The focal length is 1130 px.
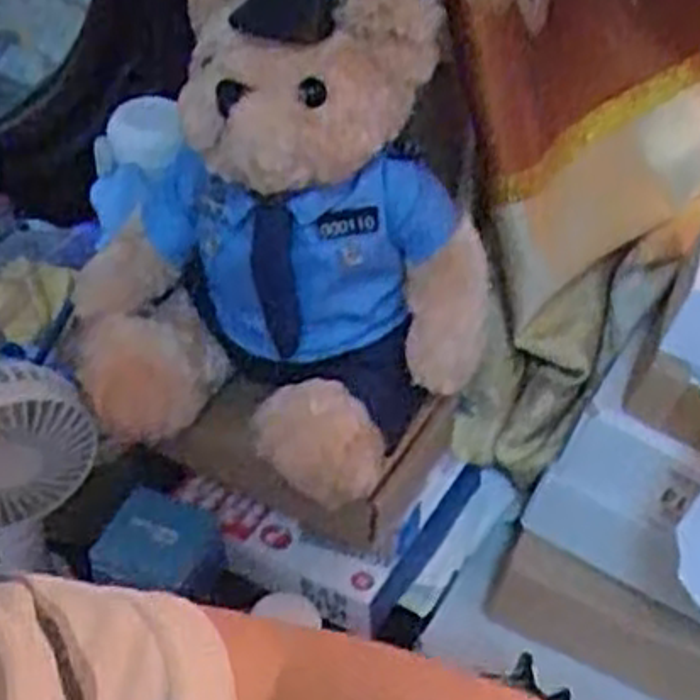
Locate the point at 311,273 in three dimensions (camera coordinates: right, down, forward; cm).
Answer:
(-2.0, -3.9, 57.3)

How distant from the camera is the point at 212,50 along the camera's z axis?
1.686 ft

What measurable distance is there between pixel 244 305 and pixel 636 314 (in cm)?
24.5

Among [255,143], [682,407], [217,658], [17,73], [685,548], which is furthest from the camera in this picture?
[17,73]

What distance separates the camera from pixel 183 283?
2.061ft

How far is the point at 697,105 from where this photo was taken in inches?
25.10

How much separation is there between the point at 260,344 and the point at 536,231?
163 millimetres

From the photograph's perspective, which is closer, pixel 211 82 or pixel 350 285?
pixel 211 82

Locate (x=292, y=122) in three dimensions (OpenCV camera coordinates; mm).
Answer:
(-25, -99, 496)

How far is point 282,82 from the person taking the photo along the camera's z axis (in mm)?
492

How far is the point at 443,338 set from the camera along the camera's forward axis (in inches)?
22.46

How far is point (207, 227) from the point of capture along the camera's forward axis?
23.03 inches

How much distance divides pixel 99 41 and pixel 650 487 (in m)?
0.539

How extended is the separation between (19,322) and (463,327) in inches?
13.38

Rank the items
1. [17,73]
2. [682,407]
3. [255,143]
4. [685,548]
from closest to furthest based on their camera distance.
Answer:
[255,143]
[685,548]
[682,407]
[17,73]

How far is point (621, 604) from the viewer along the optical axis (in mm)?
673

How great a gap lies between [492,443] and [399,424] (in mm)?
135

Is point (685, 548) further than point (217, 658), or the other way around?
point (685, 548)

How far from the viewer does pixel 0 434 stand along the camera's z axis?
22.25 inches

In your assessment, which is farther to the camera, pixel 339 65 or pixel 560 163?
pixel 560 163

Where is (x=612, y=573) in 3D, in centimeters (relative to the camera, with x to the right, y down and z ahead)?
(15.4, 13.2, 67.2)

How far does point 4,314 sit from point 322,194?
1.021 feet

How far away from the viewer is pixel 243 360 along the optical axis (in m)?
0.611
